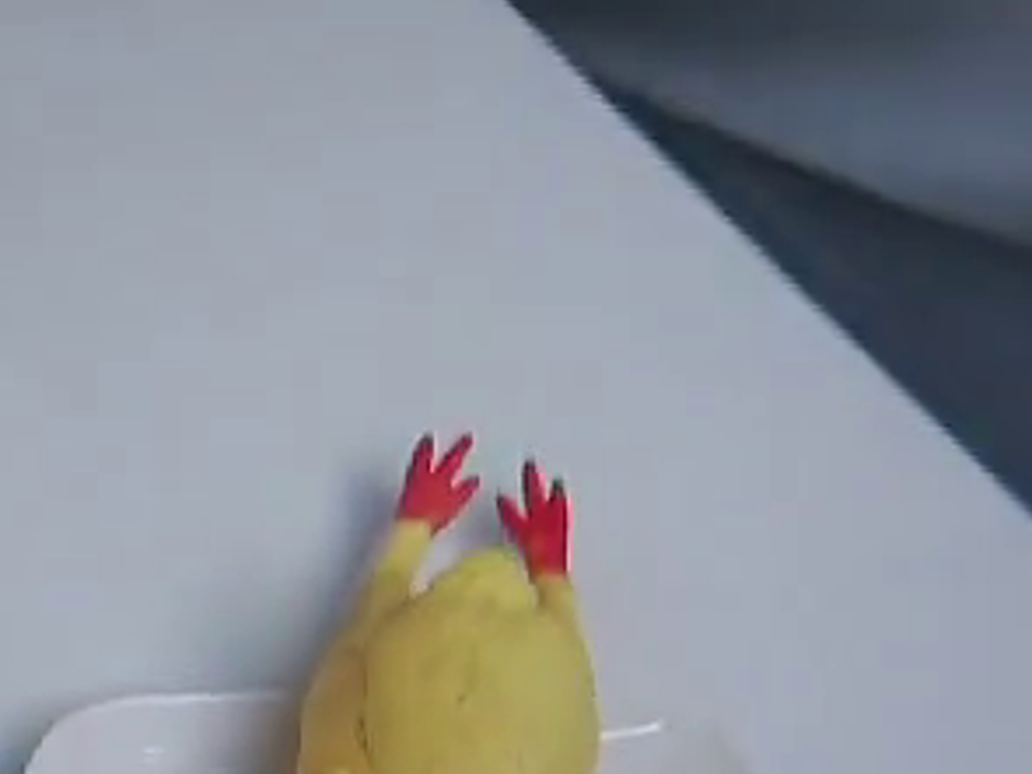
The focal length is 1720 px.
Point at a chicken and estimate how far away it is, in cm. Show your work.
Position in the image: (453, 691)
Opposite edges: (309, 691), (592, 691)
Apparent size = 592 - 309 = 283 px
True size ≈ 8.0 cm
Distance from the camera = focal length · true size / apparent size = 1720 · 8.0 / 283 = 48.6 cm
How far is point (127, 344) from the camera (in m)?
0.66
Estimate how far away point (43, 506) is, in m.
0.60
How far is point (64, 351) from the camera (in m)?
0.65
